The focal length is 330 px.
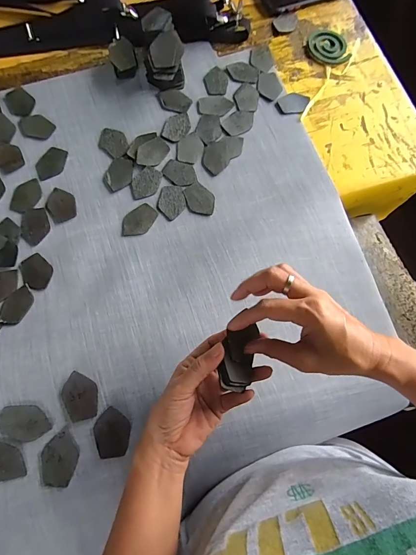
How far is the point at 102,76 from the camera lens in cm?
56.7

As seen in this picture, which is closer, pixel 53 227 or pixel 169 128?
pixel 53 227

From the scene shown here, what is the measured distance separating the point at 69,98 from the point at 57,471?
53.7 cm

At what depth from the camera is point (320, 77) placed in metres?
0.58

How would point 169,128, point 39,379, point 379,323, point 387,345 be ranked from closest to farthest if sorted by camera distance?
1. point 387,345
2. point 39,379
3. point 379,323
4. point 169,128

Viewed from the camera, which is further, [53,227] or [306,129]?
[306,129]

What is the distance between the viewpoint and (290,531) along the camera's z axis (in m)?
0.22

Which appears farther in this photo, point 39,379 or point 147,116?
point 147,116

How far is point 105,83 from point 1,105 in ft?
0.55

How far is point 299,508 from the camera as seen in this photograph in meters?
0.24

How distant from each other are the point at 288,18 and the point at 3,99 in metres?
0.51

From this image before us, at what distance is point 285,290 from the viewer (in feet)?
0.97

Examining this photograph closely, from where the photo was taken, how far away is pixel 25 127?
0.53 m

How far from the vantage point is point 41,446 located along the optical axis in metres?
0.36

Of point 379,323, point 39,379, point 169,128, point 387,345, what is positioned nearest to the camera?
point 387,345

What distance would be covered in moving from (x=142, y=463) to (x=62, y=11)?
0.72 m

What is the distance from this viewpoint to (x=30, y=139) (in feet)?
1.71

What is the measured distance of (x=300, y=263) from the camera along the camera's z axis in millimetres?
465

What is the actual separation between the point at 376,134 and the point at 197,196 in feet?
1.03

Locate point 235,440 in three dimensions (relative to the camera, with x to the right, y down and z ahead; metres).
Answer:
(0.032, 0.193, 0.384)

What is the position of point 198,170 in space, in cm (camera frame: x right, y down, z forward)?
(-1.4, -16.0, 50.8)

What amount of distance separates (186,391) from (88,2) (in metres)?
0.68

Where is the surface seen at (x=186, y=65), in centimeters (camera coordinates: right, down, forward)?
(-3.6, -35.4, 57.5)
